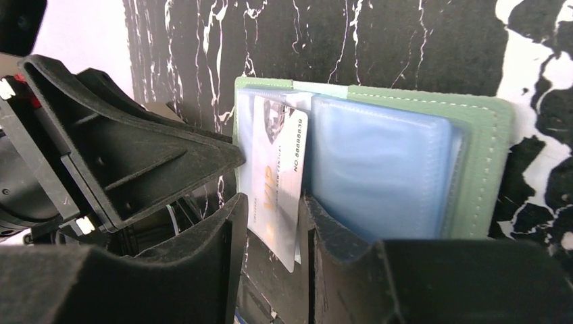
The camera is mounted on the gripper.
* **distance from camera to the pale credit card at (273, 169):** 15.9 centimetres
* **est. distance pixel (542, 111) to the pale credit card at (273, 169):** 11.3 centimetres
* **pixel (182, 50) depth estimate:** 28.6 centimetres
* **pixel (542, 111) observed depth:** 7.5 centimetres
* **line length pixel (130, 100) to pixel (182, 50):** 10.5 centimetres
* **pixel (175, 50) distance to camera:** 30.3 centimetres
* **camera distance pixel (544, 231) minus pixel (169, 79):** -25.9 centimetres
